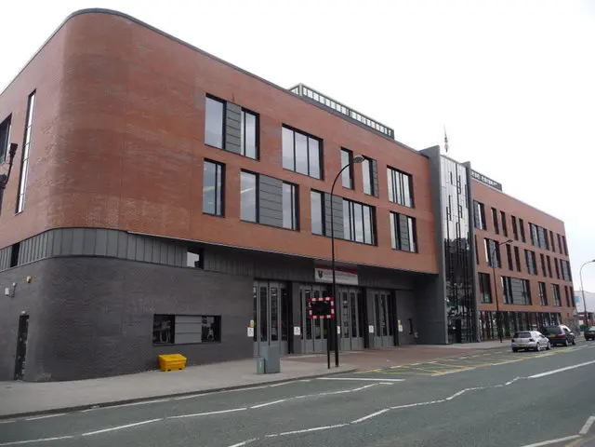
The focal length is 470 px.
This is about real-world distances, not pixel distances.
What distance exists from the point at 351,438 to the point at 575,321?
7023 centimetres

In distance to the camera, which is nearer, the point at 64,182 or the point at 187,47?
the point at 64,182

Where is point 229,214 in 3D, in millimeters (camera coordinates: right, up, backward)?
(-3524, 456, -24281)

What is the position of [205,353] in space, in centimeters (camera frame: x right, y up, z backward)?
(-451, -639, -2319)

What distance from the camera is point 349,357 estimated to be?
27.4 m

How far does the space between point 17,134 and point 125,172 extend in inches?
372

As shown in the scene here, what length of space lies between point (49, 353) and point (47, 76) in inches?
522

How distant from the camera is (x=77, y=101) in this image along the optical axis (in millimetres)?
20562

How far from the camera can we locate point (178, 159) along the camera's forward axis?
74.4 feet

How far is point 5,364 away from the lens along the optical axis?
70.8 feet

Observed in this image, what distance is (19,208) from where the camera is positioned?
23.7m

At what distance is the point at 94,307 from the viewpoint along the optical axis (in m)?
19.1

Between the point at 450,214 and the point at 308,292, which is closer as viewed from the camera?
the point at 308,292

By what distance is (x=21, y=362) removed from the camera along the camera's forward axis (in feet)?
66.9

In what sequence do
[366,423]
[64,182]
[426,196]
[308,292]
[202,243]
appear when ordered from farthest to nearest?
[426,196] → [308,292] → [202,243] → [64,182] → [366,423]

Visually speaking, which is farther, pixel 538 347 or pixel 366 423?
pixel 538 347

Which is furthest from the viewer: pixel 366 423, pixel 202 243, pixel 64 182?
pixel 202 243

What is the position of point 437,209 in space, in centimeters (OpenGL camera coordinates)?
(1208, 124, -4066)

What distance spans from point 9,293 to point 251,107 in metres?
15.5

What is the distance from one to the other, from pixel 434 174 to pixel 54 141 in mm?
30593

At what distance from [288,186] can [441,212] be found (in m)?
17.8

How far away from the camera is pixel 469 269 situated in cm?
4294

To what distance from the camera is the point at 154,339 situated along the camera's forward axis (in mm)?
21328
